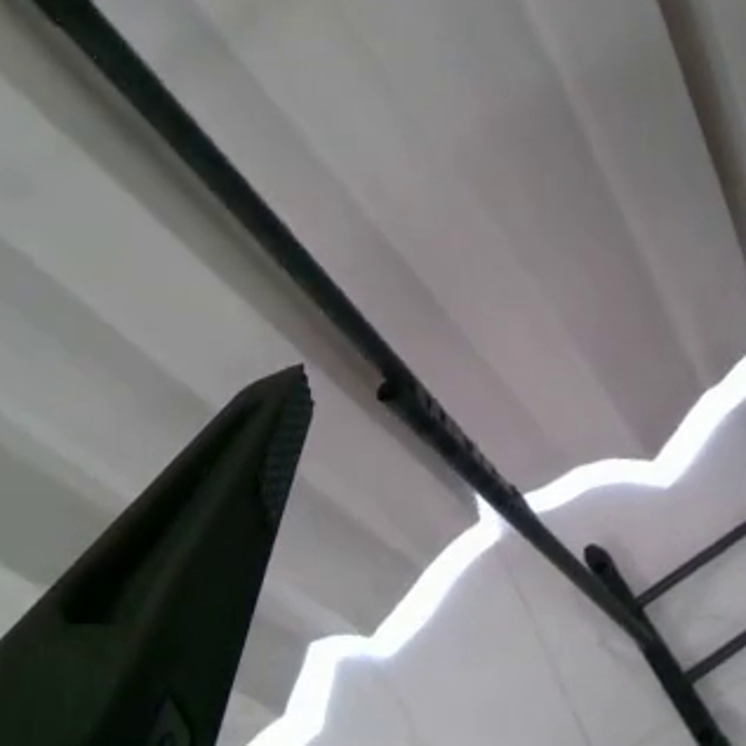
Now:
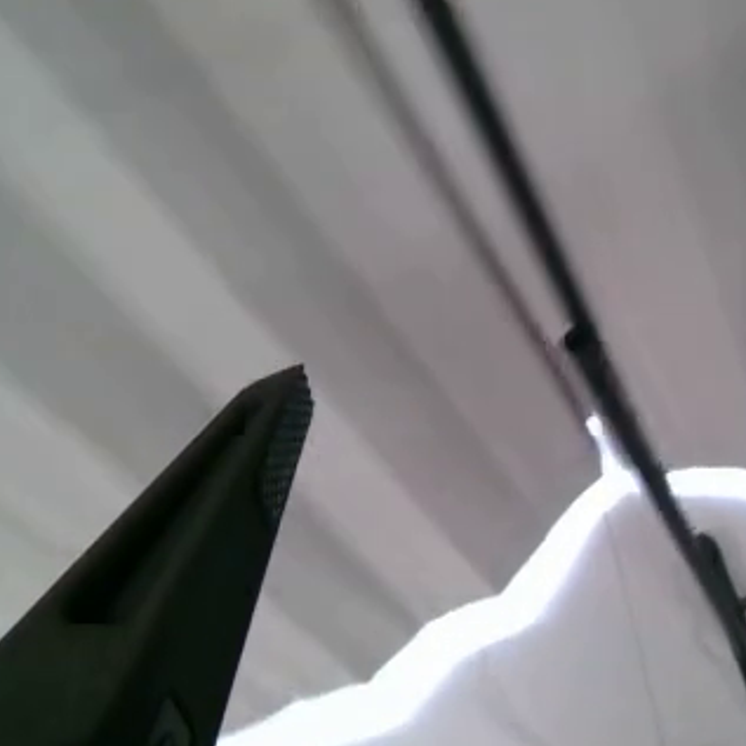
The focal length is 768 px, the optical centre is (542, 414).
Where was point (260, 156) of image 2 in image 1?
[60, 272]
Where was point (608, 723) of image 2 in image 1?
out of view
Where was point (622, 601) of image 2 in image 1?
[529, 628]
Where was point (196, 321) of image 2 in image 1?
[30, 446]
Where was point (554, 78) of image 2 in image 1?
[333, 150]
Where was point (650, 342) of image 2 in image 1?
[494, 375]
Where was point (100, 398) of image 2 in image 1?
out of view
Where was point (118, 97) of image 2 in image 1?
out of view
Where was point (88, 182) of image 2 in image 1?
out of view
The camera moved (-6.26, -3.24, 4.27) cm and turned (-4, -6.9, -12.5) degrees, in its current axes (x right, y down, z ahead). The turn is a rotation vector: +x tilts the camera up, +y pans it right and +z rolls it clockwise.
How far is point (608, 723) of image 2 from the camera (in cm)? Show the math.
In image 1: out of view, so can't triangulate
Depth by eye ≈ 109.3 cm
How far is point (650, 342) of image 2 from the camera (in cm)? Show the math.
In image 1: (494, 375)
Lens distortion: small
With the camera's turn undone = (494, 375) rotated by (4, 6.9, 12.5) degrees = (601, 322)
Shift in x = 601 − 650 = -49 px
Pixels from centre = 601 − 542 = 59 px
Depth = (focal length × move right − pixels from centre × move ahead) / shift = (768 × (-6.26) − 59 × 4.27) / (-49) = (-4807.68 − 251.93) / (-49) = -5059.61 / (-49) = 103.3 cm
